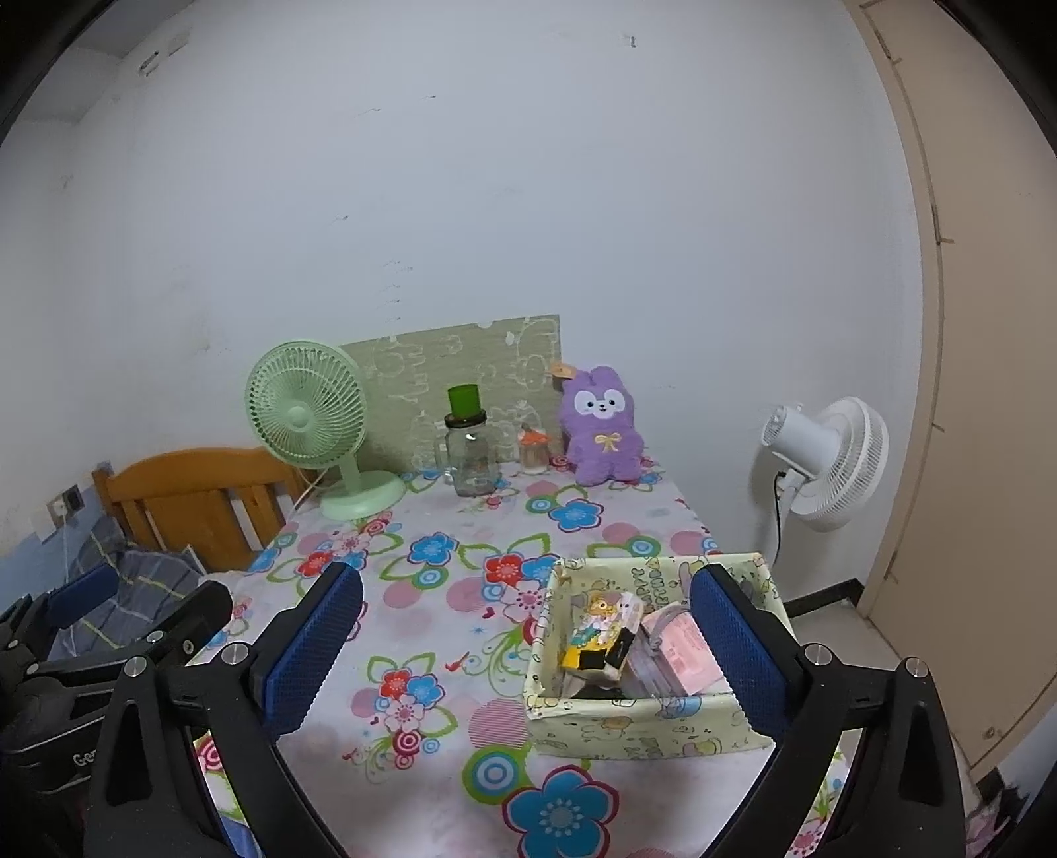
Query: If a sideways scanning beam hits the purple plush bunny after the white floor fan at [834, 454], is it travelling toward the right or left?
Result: Left
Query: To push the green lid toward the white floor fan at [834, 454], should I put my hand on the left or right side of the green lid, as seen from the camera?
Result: Left
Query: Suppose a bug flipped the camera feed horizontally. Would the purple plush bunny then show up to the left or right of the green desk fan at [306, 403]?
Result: Left
